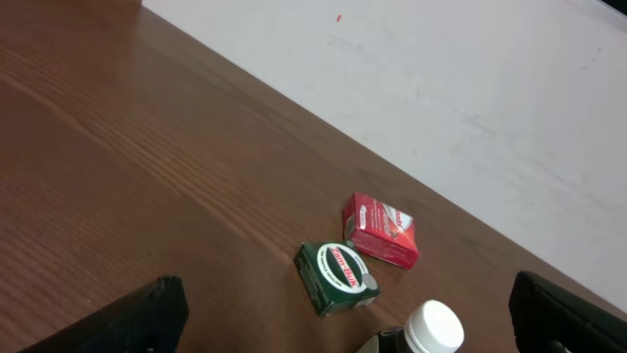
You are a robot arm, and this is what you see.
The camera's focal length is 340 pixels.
In this image, is the red box near (378, 226) less than 0.2 m from the tips of the fingers?
(a) Yes (b) No
(b)
Do you need to move left to be aligned with the white cap?
(a) No (b) Yes
(a)
Which direction along the image's vertical axis must the gripper shift to point at the white cap?
(a) up (b) down
(b)
Moving forward 0.07 m along where it's aimed, does the hand stay short of the green box near (341, 284)?
(a) No (b) Yes
(b)
Along the approach direction, how far must the gripper still advance to reach the white cap?
(a) 0.032 m (b) 0.008 m (c) 0.062 m (d) 0.016 m
(c)
